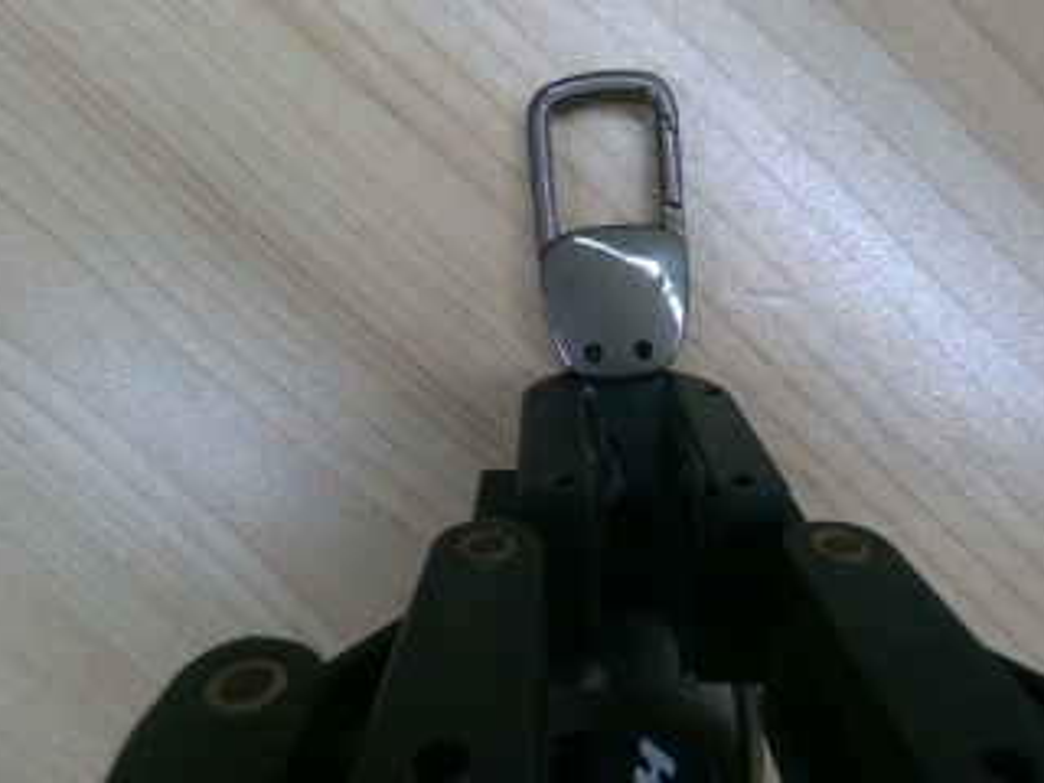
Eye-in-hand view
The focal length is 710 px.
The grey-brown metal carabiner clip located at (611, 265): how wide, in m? 0.021m
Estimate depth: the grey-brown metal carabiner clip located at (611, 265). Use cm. 8.2cm
